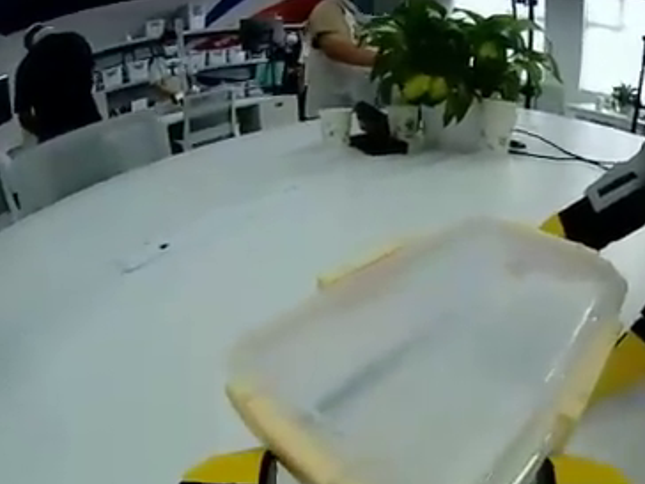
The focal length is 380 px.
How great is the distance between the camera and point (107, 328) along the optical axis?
27.4 cm

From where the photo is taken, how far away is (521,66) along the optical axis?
22.89 inches

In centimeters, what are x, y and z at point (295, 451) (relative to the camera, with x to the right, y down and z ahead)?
(-1.0, 5.7, 9.3)

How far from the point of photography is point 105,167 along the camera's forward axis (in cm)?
87.3

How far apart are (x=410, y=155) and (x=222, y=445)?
0.608 meters

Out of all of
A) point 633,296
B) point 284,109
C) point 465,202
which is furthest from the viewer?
point 284,109

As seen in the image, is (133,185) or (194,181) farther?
(133,185)

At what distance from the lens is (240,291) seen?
0.302 metres

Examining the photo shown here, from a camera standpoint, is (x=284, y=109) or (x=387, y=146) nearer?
(x=387, y=146)

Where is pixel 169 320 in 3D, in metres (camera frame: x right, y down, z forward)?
(-0.124, 0.057, 0.276)

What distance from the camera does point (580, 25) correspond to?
12.938ft

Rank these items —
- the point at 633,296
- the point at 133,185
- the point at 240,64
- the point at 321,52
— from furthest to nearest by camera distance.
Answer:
the point at 240,64 → the point at 321,52 → the point at 133,185 → the point at 633,296

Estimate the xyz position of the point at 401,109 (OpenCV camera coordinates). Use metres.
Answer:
(0.154, -0.283, 0.746)

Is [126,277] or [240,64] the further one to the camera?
[240,64]

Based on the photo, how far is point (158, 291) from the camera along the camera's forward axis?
0.317 metres

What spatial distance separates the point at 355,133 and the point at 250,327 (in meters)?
0.717

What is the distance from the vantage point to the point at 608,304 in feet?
0.445

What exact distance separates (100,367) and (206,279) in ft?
0.414

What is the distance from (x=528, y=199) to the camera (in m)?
0.440

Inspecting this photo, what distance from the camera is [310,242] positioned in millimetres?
370

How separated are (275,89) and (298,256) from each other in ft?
13.656

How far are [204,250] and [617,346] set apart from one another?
36.3cm

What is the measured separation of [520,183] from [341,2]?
1272mm
